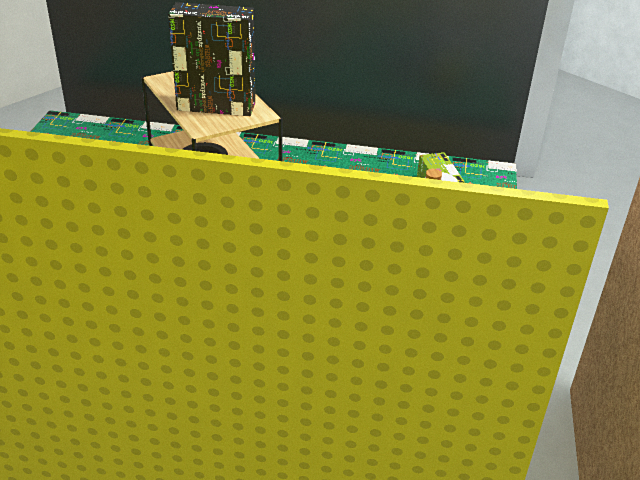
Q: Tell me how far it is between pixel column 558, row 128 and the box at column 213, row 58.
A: about 277 cm
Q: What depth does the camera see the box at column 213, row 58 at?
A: about 155 cm
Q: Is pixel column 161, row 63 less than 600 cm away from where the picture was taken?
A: yes
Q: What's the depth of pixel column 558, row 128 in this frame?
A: about 394 cm
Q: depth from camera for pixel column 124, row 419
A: about 153 cm
